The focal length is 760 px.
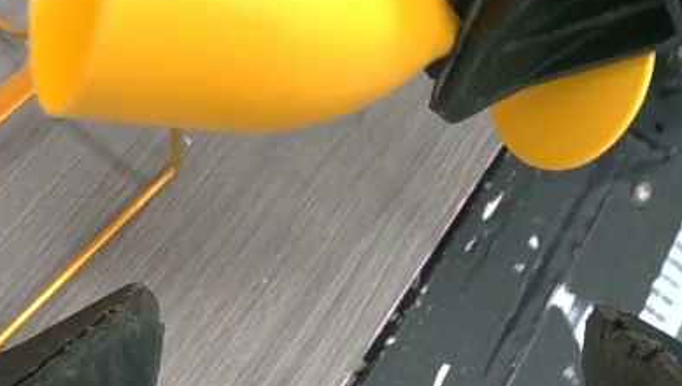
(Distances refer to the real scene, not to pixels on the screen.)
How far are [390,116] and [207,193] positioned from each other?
10.4cm

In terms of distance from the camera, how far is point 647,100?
424mm

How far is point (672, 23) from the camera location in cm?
21.6

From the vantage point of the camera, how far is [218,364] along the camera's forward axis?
33.9 cm

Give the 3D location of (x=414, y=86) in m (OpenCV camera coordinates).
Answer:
(0.041, -0.057, 0.412)

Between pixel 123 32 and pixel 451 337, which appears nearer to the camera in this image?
pixel 123 32

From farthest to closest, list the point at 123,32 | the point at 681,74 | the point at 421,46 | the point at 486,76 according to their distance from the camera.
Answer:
the point at 681,74 > the point at 486,76 > the point at 421,46 > the point at 123,32

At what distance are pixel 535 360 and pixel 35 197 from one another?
0.25 metres

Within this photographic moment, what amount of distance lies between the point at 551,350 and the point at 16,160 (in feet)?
0.88

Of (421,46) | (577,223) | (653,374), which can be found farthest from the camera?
(577,223)

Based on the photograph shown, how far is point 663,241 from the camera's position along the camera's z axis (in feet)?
1.33

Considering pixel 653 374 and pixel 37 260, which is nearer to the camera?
pixel 653 374

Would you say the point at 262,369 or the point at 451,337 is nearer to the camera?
the point at 262,369

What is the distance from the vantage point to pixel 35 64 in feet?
0.64

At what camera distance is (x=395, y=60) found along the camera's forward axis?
19.8 cm

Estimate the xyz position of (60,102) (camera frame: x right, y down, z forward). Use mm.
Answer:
(-65, -21, 181)

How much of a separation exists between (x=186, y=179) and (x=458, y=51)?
0.18m

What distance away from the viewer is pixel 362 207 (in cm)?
38.0

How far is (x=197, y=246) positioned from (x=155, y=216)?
0.02m

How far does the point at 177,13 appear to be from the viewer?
15.1cm

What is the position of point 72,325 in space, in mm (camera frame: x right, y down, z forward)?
(-44, 22, 127)

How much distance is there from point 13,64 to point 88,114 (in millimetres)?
230

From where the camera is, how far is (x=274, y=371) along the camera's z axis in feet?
1.12
